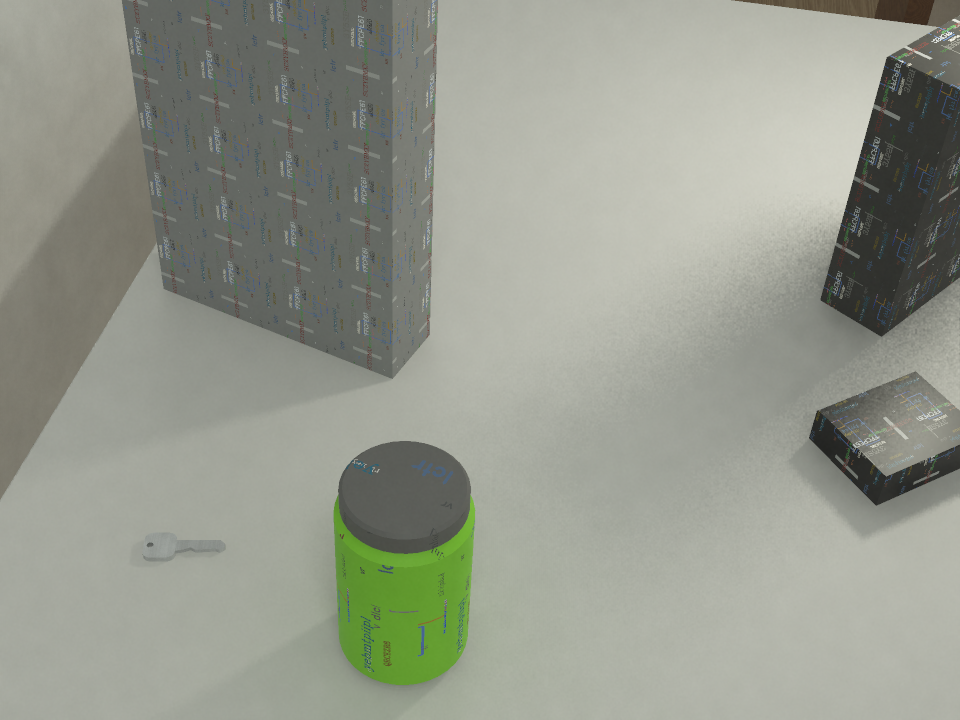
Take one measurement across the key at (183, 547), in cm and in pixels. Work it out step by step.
True size ≈ 5.0 cm
Endpoints: (143, 547), (225, 547)
Size in pixels = 225 - 143 = 82 px
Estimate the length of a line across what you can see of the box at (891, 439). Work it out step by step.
True size ≈ 7.4 cm
Endpoints: (869, 390), (913, 488)
Size in pixels = √((913 - 869)² + (488 - 390)²) = 107 px
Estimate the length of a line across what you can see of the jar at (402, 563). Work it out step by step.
True size ≈ 7.1 cm
Endpoints: (335, 563), (471, 563)
Size in pixels = 471 - 335 = 136 px
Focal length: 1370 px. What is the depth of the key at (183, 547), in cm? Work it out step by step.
Distance = focal length × true size / size in pixels = 1370 × 5.0 / 82 = 83.5 cm
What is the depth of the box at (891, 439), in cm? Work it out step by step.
Distance = focal length × true size / size in pixels = 1370 × 7.4 / 107 = 94.7 cm
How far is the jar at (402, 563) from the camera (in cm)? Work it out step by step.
Distance = focal length × true size / size in pixels = 1370 × 7.1 / 136 = 71.5 cm
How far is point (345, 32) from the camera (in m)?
0.79
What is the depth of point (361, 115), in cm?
82.1
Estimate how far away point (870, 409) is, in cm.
91.2
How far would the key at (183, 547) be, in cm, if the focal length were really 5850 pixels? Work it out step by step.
Distance = focal length × true size / size in pixels = 5850 × 5.0 / 82 = 356.7 cm
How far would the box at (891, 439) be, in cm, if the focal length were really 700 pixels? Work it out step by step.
Distance = focal length × true size / size in pixels = 700 × 7.4 / 107 = 48.4 cm
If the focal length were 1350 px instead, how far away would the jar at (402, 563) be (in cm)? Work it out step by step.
Distance = focal length × true size / size in pixels = 1350 × 7.1 / 136 = 70.5 cm
